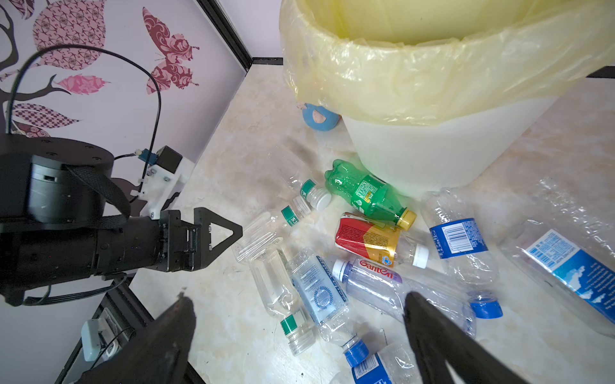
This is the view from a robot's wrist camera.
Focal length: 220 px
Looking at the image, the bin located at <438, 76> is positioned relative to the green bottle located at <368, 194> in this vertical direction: up.
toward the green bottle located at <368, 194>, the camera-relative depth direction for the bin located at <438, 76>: farther
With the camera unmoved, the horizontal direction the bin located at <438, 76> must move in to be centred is left.
